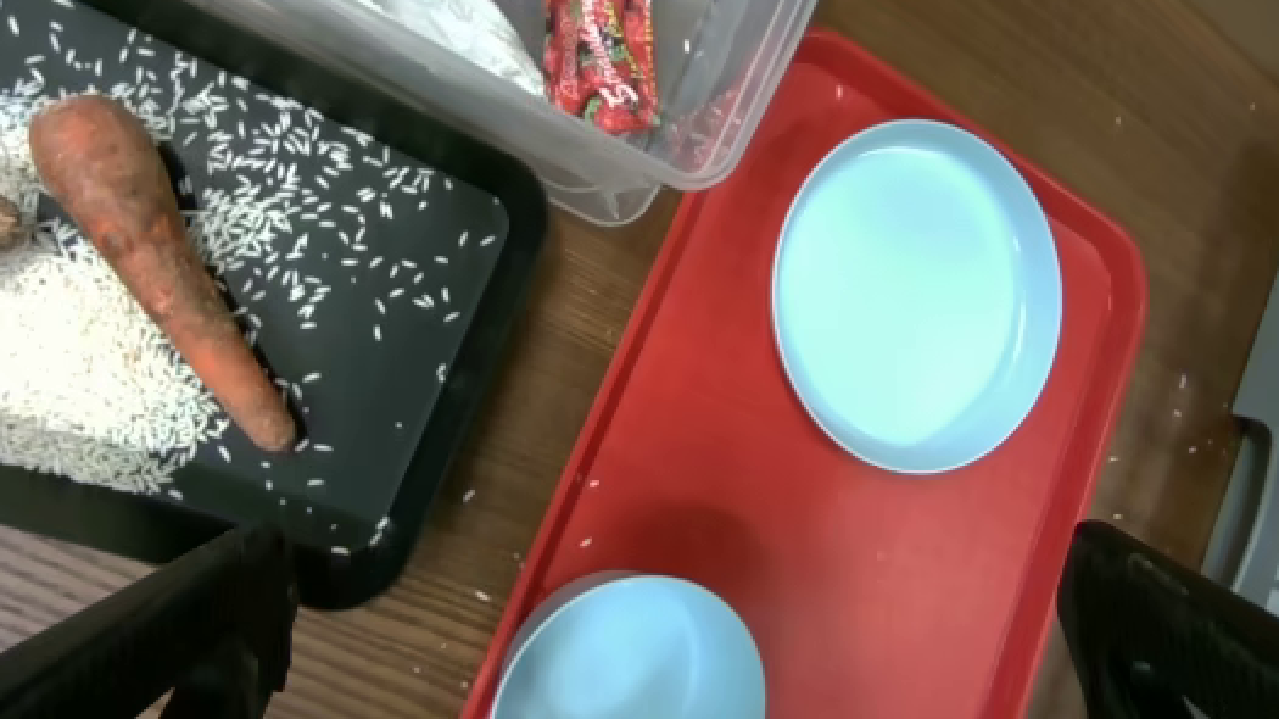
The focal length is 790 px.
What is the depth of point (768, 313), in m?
0.402
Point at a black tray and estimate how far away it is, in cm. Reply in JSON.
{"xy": [149, 527], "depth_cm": 29.5}
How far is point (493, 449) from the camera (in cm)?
35.3
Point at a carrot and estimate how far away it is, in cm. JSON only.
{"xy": [93, 154], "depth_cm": 27.0}
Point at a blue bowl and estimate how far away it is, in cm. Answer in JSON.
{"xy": [629, 647], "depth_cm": 36.6}
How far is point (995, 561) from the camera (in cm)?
45.1
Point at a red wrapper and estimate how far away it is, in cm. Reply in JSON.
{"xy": [598, 59], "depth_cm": 35.8}
